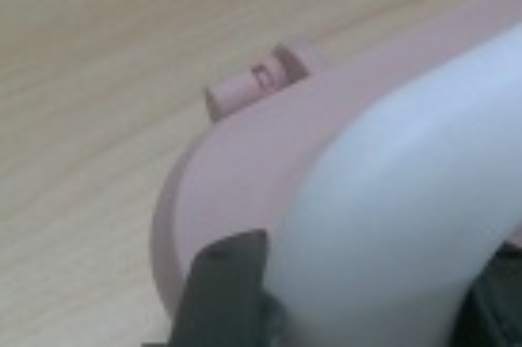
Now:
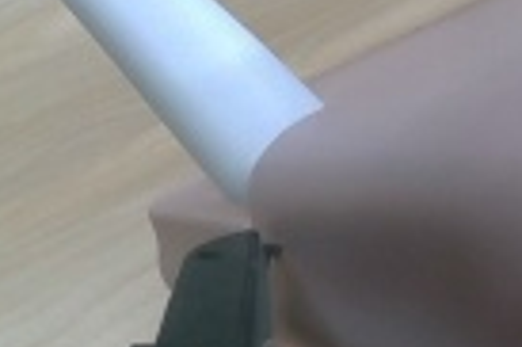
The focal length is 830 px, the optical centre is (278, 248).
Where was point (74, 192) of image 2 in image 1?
[40, 47]
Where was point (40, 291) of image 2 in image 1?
out of view
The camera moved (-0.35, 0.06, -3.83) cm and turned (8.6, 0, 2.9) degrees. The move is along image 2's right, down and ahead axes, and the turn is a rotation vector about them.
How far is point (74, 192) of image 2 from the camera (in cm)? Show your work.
Same point in image 1: (40, 47)
Lens distortion: small
Corrected for the turn = (40, 47) rotated by (-8.6, 0, -2.9) degrees = (39, 187)
Shift in x = 39 − 74 = -35 px
Pixels from centre = 39 − 278 = -239 px
Depth = (focal length × move right − pixels from centre × move ahead) ÷ shift = (830 × (-0.35) − (-239) × (-3.83)) ÷ (-35) = (-290.5 − 915.37) ÷ (-35) = -1205.87 ÷ (-35) = 34.5 cm
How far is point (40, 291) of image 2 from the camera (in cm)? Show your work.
Same point in image 1: out of view, so can't triangulate
Estimated depth ≈ 32.3 cm
